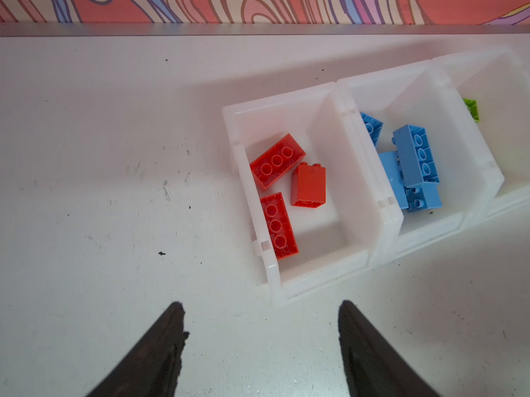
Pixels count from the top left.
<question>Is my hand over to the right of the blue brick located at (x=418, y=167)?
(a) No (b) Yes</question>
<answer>(a)</answer>
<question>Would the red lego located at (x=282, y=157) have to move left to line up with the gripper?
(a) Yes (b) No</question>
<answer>(a)</answer>
